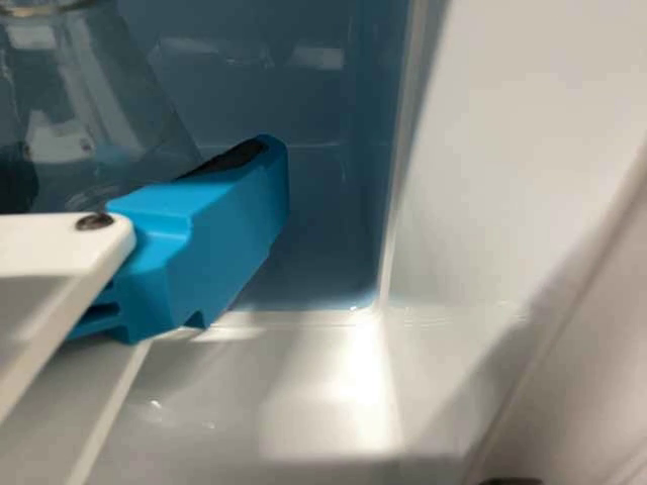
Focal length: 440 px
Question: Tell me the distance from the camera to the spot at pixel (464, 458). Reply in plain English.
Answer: Seen from the camera, the spot at pixel (464, 458) lies at a depth of 0.088 meters.

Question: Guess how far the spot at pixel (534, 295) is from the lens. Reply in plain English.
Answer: The estimated depth of the spot at pixel (534, 295) from the camera is 0.061 meters.

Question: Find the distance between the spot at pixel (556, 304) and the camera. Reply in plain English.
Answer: Relative to the camera, the spot at pixel (556, 304) sits at a depth of 0.056 meters.

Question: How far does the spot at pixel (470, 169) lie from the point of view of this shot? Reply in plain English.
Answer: The range from the camera to the spot at pixel (470, 169) is 0.081 meters.

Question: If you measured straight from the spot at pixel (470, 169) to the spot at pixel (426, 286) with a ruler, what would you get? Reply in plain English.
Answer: The estimated distance from the spot at pixel (426, 286) to the spot at pixel (470, 169) is 0.038 meters.

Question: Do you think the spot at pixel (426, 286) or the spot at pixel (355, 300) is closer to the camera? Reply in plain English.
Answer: Of the spot at pixel (426, 286) and the spot at pixel (355, 300), the one in front from the camera's view is the spot at pixel (426, 286).

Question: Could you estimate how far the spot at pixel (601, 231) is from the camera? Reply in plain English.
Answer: The spot at pixel (601, 231) sits 0.048 meters from the camera.

